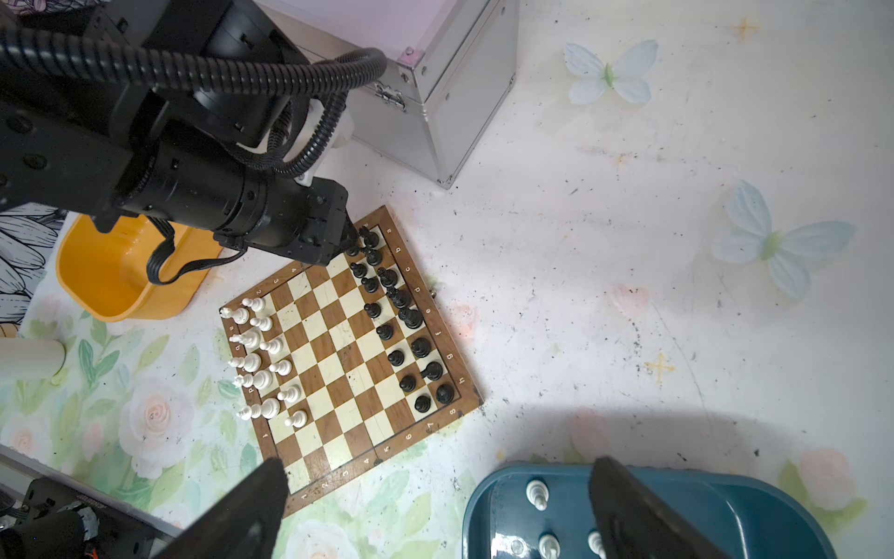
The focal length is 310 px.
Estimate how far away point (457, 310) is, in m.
0.35
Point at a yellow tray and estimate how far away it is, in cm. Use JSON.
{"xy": [100, 262], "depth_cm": 42.4}
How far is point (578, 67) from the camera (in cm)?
37.8
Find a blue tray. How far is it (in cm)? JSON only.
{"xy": [752, 521], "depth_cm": 25.5}
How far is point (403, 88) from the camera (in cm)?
25.1
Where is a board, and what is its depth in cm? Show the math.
Position in the image: (364, 420)
Edges: (283, 268), (389, 458)
Span in the image = √((389 - 283)² + (458 - 268)²) = 218 px
Actual span ≈ 23.9 cm
Depth = focal length · actual span / span in the image = 310 · 23.9 / 218 = 34.0 cm
